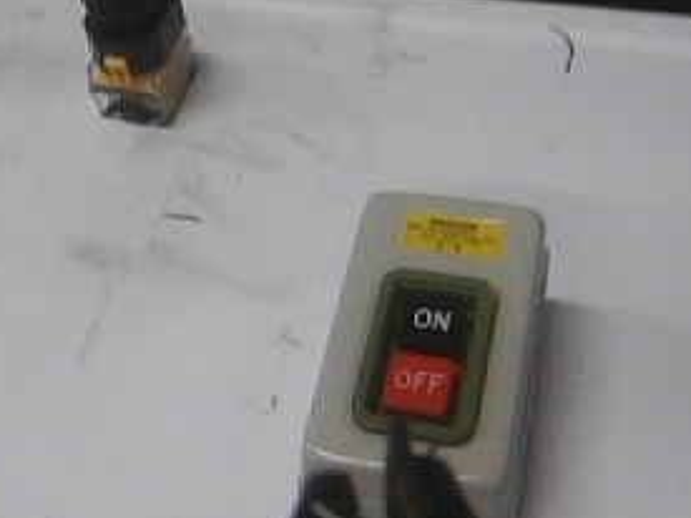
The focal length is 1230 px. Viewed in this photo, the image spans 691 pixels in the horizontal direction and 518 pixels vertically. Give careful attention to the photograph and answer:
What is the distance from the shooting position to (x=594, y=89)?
0.465 meters

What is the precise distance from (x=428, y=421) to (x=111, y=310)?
0.140 metres

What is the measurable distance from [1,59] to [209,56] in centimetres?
8.4

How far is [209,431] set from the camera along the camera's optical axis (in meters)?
0.383

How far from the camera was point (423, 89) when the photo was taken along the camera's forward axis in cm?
47.0

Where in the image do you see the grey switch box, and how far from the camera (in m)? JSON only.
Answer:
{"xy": [418, 368], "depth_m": 0.329}

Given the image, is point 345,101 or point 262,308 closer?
point 262,308

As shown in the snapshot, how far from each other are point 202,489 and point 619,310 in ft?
0.475

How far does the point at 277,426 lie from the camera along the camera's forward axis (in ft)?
1.255

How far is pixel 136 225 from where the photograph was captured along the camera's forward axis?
0.437m

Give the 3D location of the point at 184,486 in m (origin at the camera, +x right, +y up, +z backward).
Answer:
(-0.048, -0.068, -0.371)

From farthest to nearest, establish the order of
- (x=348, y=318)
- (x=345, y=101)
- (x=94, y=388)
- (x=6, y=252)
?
(x=345, y=101) → (x=6, y=252) → (x=94, y=388) → (x=348, y=318)

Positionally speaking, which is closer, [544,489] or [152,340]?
[544,489]

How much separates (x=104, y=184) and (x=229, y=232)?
0.174 ft

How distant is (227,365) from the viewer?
397 mm

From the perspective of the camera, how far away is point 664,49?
0.475m

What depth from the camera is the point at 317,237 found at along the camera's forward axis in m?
0.429

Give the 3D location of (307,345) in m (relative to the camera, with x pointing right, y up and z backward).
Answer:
(-0.012, -0.028, -0.400)
